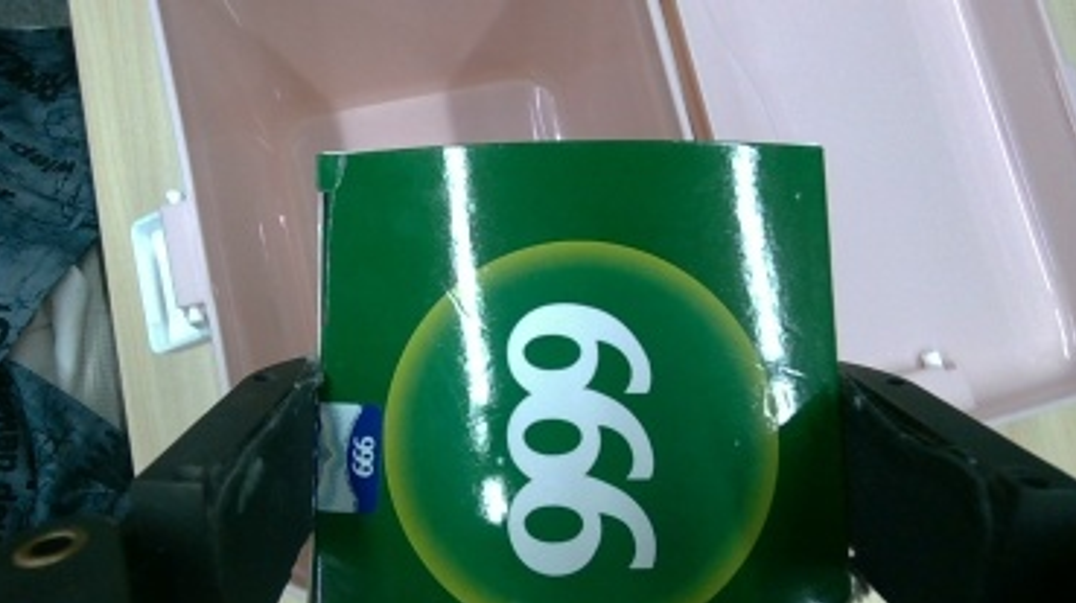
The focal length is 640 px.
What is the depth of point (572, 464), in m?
0.082
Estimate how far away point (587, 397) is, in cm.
8.2
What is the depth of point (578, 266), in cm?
8.3
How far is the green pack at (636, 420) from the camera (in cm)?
8.5
